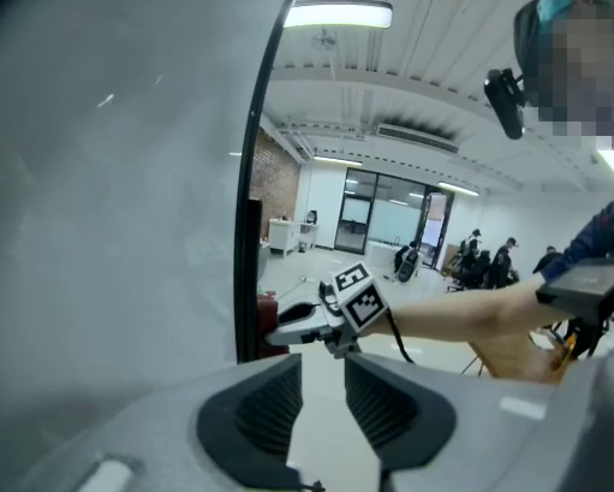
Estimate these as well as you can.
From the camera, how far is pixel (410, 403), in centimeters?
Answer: About 4.3 cm.
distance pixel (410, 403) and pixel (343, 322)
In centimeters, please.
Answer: Straight line: 20.5 cm.
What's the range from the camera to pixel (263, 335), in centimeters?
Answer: Approximately 24.8 cm.
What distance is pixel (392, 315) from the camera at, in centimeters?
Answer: Its depth is about 28.3 cm.
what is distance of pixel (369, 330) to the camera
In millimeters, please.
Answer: Maybe 289 mm.
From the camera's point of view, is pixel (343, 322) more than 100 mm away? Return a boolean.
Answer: True
